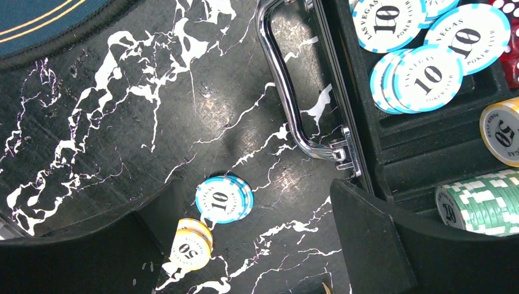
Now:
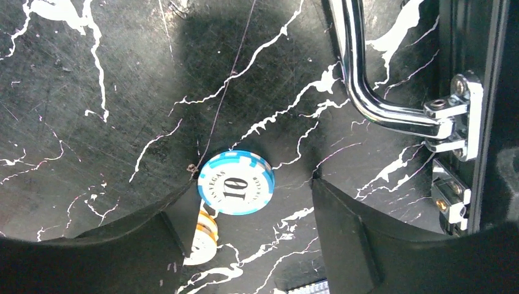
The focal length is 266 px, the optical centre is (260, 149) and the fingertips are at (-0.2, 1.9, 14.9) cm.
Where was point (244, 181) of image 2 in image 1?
[225, 196]
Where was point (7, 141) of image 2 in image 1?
[92, 161]
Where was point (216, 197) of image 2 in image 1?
[207, 207]
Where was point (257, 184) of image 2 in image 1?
[234, 199]
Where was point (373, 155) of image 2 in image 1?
[319, 184]
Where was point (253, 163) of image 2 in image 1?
[231, 182]
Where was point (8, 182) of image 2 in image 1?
[82, 191]
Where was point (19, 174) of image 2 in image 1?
[91, 185]
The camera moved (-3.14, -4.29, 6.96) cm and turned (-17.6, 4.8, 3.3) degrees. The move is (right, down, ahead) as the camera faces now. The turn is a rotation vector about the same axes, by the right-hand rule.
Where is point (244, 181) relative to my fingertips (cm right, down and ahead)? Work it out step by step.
Same point in image 1: (225, 196)
Lens distortion: small
With the camera's turn undone = (225, 196) rotated by (17.6, -4.8, -3.3) degrees = (203, 116)
Disparity in y = 116 - 181 = -65 px
Pixels from centre = 116 - 149 = -33 px
Depth = (focal length * move down - pixels from centre * move ahead) / disparity = (266 * (-4.29) - (-33) * 6.96) / (-65) = (-1141.14 - (-229.68)) / (-65) = -911.46 / (-65) = 14.0 cm
Right of the camera = (x - centre x) * depth / focal length = (244 - 260) * 14.0 / 266 = -0.8 cm
Down from the camera = (y - centre y) * depth / focal length = (181 - 149) * 14.0 / 266 = 1.7 cm
From the fingertips = (right, down, depth) - fingertips = (-0.8, 1.7, 14.0) - (-0.2, 1.9, 14.9) = (-0.6, -0.2, -0.9) cm
Is that point where the fingertips would close? yes
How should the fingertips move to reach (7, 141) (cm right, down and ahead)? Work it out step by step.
Same point in image 1: (92, 161)
Lens distortion: small
With the camera's turn undone = (92, 161) rotated by (17.6, -4.8, -3.3) degrees = (52, 87)
Disparity in y = 87 - 141 = -54 px
Pixels from centre = 87 - 149 = -62 px
Depth = (focal length * move down - pixels from centre * move ahead) / disparity = (266 * (-4.29) - (-62) * 6.96) / (-54) = (-1141.14 - (-431.52)) / (-54) = -709.62 / (-54) = 13.1 cm
Right of the camera = (x - centre x) * depth / focal length = (7 - 260) * 13.1 / 266 = -12.5 cm
Down from the camera = (y - centre y) * depth / focal length = (141 - 149) * 13.1 / 266 = -0.4 cm
From the fingertips = (right, down, depth) - fingertips = (-12.5, -0.4, 13.1) - (-0.2, 1.9, 14.9) = (-12.3, -2.3, -1.8) cm
Is that point where the fingertips would close? no
